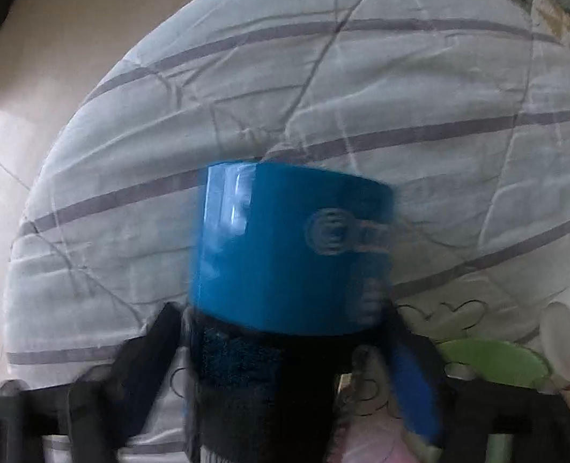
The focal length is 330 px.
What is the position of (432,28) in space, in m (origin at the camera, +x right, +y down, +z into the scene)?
(0.079, -0.106, 0.137)

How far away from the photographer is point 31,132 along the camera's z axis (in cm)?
79.0

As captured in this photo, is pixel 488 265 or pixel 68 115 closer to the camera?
pixel 488 265

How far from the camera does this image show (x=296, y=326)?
0.083 m

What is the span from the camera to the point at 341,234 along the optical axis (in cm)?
8.3

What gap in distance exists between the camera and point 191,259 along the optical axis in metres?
0.135

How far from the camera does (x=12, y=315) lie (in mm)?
132

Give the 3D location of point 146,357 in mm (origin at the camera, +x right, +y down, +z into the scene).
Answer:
(-39, 36, 83)

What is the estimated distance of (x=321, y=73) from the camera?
135 mm

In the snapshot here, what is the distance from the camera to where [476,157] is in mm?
142

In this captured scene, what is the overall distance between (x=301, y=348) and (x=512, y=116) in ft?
0.542

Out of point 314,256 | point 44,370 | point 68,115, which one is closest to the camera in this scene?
point 314,256

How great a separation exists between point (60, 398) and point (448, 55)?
21.2 cm

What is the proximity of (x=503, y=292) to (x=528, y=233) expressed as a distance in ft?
0.118

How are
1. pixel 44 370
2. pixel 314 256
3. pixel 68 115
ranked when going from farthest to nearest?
pixel 68 115
pixel 44 370
pixel 314 256

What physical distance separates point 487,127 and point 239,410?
168 mm

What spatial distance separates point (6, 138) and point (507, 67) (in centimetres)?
126.0

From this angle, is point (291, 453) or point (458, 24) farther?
point (458, 24)

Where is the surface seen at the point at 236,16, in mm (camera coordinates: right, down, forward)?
(-22, -101, 131)

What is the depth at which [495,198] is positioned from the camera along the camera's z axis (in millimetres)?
144

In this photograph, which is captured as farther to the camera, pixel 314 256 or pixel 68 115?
pixel 68 115

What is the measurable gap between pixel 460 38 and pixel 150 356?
202 mm

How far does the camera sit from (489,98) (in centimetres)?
14.1
